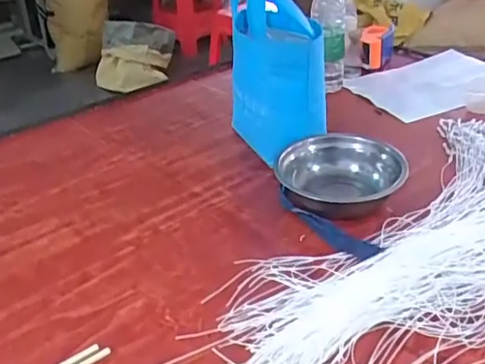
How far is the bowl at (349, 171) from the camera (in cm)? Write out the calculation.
Opposite edges: (278, 156), (401, 186)
True size ≈ 16.4 cm
Size in pixels = √((401 − 278)² + (186 − 156)²) = 127 px
Focal length ≈ 540 px
Depth = focal length × true size ÷ size in pixels = 540 × 16.4 ÷ 127 = 69.7 cm
